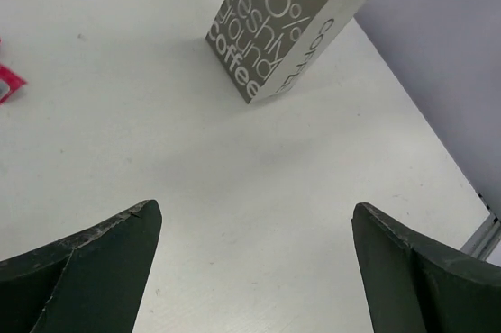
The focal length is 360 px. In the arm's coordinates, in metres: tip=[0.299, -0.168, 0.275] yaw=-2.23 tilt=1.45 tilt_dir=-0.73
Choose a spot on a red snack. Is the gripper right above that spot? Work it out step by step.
Red snack: at (2, 83)
Where the gripper would land: (135, 307)
Gap right in the picture ≈ -0.177 m
Gap up in the picture ≈ 0.198 m
Picture right, in the arm's axes = (cos(yaw), sin(yaw)) = (cos(-2.23), sin(-2.23)) = (-0.612, -0.790)
Picture up, in the arm's axes = (-sin(yaw), cos(yaw)) = (0.790, -0.612)
Move = gap right × picture right + gap up × picture up = -0.177 × (-0.612, -0.790) + 0.198 × (0.790, -0.612) = (0.265, 0.019) m
New position = tip + move = (0.299, -0.168) + (0.265, 0.019) = (0.564, -0.149) m
Length of the move = √(0.265² + 0.019²) = 0.266 m
Lined up (within 0.02 m)? 0.266 ≥ 0.02, so no
